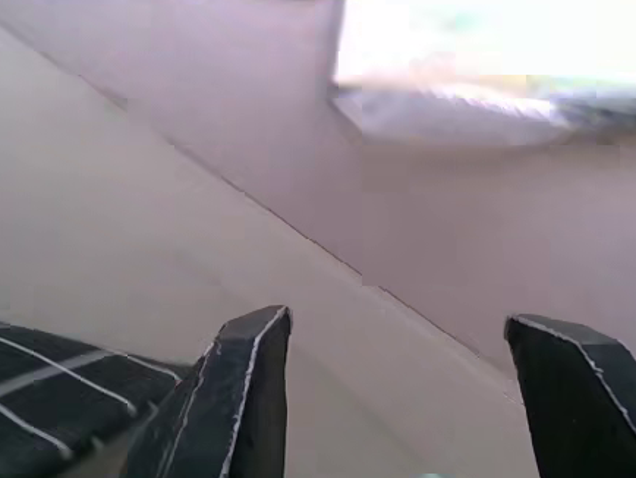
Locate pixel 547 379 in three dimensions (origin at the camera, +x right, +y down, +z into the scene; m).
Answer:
(0.034, 0.021, 0.083)

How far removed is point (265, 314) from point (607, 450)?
0.051m

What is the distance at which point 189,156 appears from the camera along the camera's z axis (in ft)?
1.304

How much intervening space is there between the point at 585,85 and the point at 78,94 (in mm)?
380

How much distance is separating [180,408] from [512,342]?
0.061 m

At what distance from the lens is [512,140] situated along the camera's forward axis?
399 mm

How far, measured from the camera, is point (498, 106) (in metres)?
0.402

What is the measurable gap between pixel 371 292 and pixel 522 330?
210 millimetres

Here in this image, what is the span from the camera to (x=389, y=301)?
0.982 ft

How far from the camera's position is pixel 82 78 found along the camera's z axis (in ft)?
1.584

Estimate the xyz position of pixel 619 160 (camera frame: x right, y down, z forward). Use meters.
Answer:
(0.215, -0.056, 0.401)

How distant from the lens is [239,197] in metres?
0.364

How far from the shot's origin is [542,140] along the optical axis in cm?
40.7

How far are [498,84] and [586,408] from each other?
38.0 cm

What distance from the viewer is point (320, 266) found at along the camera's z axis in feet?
1.047

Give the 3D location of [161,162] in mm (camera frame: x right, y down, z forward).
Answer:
(-103, -51, 392)

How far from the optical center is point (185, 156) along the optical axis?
1.304ft

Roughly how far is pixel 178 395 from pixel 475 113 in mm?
372

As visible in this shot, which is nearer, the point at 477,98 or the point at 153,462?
the point at 153,462
